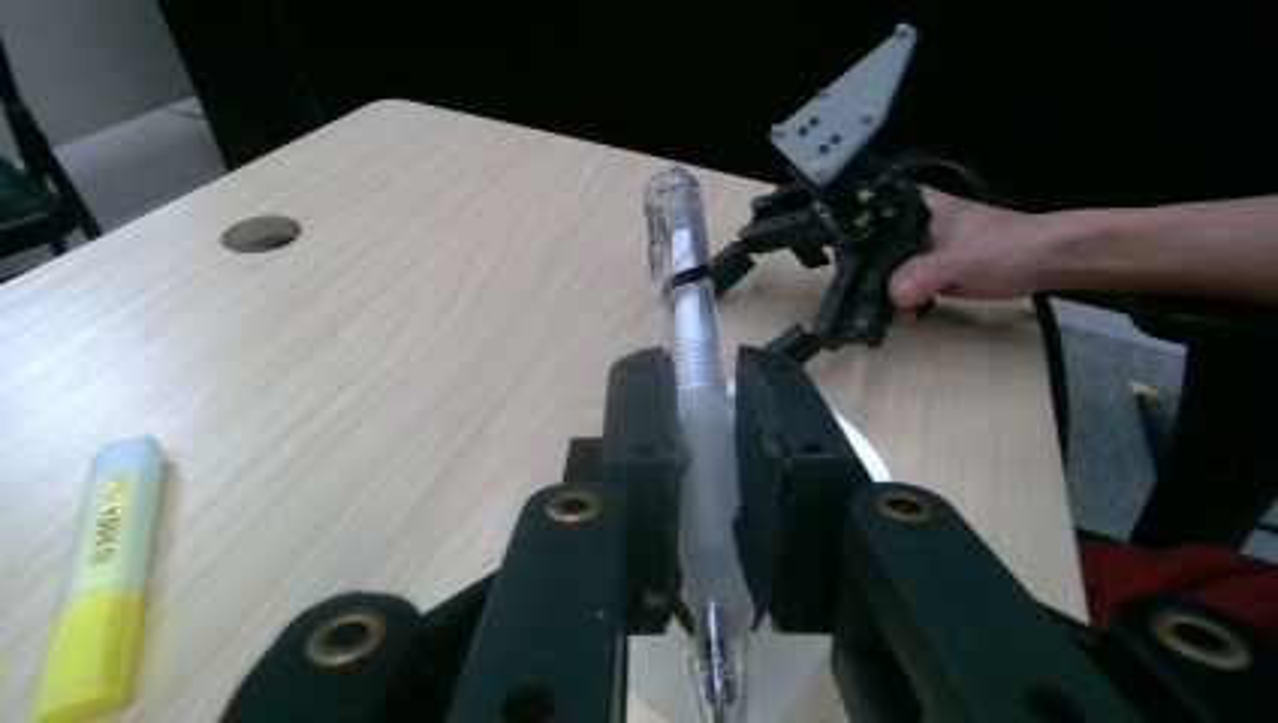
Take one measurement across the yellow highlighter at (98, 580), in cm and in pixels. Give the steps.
Real size ≈ 2.5 cm
Opposite edges: (73, 574), (143, 591)
Size in the image = √((143 − 73)² + (591 − 574)²) = 72 px
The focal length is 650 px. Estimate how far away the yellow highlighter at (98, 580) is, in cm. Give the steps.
Depth = focal length × real size / size in the image = 650 × 2.5 / 72 = 22.6 cm
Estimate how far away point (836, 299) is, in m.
0.344
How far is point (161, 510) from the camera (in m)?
0.280
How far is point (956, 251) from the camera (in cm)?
35.4
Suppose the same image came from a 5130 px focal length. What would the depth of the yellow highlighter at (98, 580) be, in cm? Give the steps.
Depth = focal length × real size / size in the image = 5130 × 2.5 / 72 = 178.1 cm
